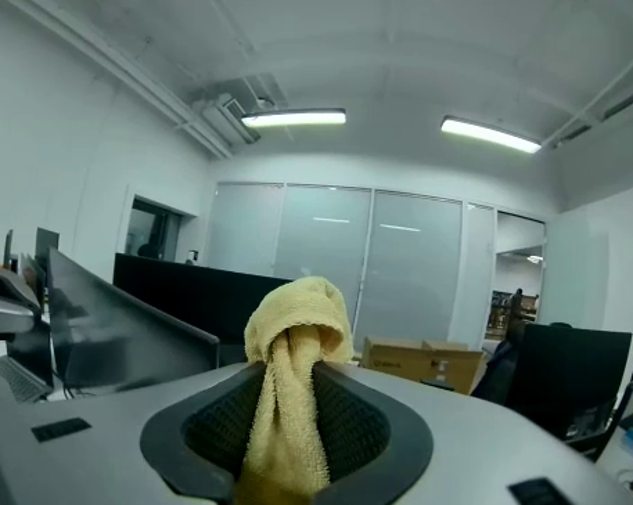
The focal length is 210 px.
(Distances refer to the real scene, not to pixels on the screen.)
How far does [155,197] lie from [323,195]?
7.216 feet

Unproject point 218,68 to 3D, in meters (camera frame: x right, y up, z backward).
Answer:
(-1.151, 2.286, -1.906)

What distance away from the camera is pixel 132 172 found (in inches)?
70.48

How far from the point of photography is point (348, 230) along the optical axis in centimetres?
262.4

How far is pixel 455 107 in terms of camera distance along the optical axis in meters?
2.252

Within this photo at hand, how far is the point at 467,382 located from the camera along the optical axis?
6.215 feet

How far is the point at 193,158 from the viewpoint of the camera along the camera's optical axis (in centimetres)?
268.2

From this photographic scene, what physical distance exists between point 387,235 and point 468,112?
2.136 m

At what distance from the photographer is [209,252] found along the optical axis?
9.656 feet

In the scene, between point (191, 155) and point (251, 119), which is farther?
point (191, 155)

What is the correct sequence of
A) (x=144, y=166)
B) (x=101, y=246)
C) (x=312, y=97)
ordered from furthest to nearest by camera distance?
(x=312, y=97) > (x=144, y=166) > (x=101, y=246)

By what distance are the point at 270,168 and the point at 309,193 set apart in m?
0.718

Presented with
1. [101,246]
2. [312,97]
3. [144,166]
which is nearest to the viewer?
[101,246]

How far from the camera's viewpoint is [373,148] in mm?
2639

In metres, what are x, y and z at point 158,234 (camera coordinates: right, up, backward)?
(-2.330, 0.280, -2.593)

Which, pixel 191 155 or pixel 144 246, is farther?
pixel 191 155

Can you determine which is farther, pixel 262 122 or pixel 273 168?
pixel 273 168

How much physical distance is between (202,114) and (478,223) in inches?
150.77

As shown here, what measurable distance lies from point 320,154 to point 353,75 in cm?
111.8

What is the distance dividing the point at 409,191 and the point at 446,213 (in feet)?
1.805

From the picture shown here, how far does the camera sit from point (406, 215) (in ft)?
8.266

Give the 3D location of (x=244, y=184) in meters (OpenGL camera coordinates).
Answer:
(-1.064, 1.023, -2.920)

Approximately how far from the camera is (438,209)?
8.042ft
